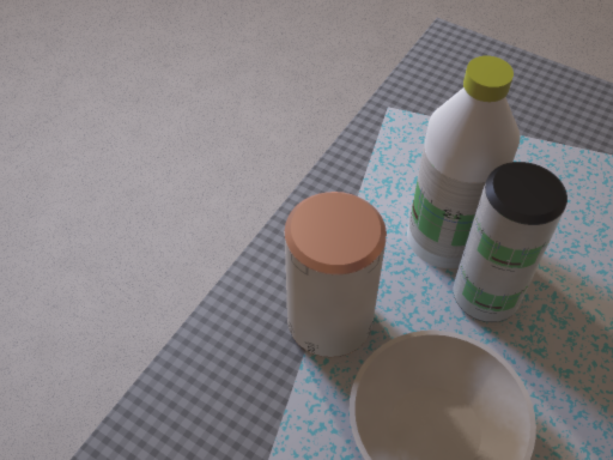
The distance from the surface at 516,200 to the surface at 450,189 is 6.3 cm.
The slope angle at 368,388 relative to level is 55 deg.
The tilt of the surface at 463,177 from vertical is 0 deg.
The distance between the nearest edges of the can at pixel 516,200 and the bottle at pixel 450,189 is 0.5 cm.
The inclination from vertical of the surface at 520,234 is 0 deg.
